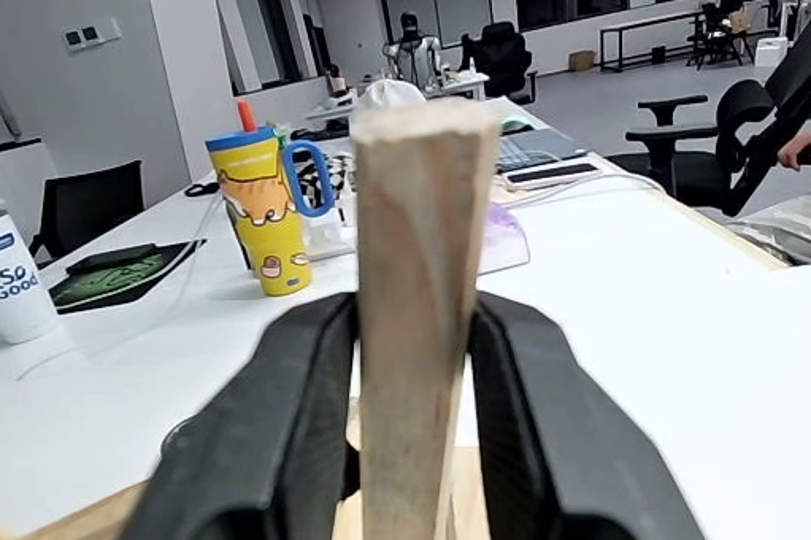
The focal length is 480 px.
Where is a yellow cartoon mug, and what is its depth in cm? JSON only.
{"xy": [254, 170], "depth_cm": 56.6}
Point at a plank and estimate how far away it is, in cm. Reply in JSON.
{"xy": [427, 154], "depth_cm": 7.7}
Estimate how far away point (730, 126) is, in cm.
143.6
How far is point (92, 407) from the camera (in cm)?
47.3
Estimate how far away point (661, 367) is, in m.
0.363
